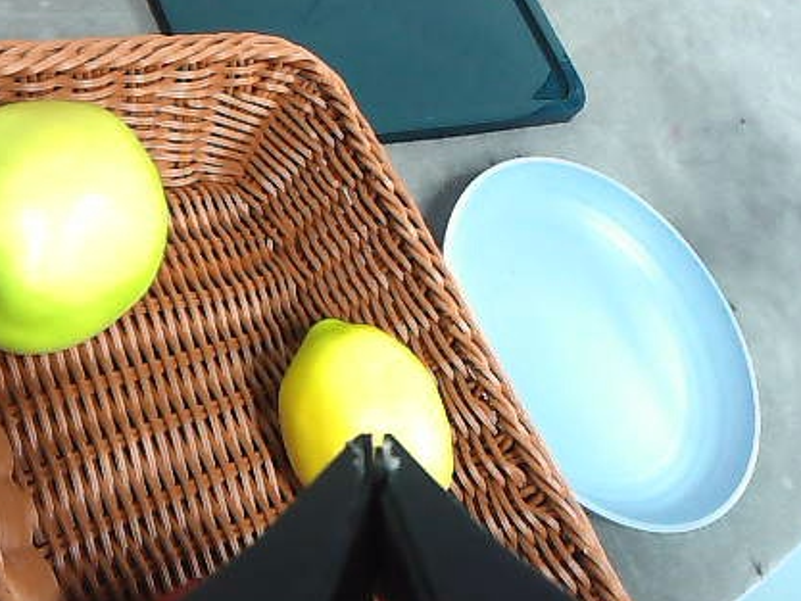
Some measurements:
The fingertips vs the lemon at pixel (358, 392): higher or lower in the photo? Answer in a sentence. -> In the photo, the fingertips appear lower than the lemon at pixel (358, 392).
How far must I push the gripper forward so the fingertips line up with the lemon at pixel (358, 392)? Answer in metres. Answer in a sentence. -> The lemon at pixel (358, 392) lies ahead of the gripper tips, along the gripper axis, by 0.158 m.
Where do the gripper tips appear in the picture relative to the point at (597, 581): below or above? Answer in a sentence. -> The gripper tips appear above the point at (597, 581) in the picture.
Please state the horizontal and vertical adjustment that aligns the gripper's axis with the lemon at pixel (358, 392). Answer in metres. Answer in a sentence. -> The sideways and vertical offset from the gripper's axis to the lemon at pixel (358, 392) is 0.007 m to the left and 0.065 m down.
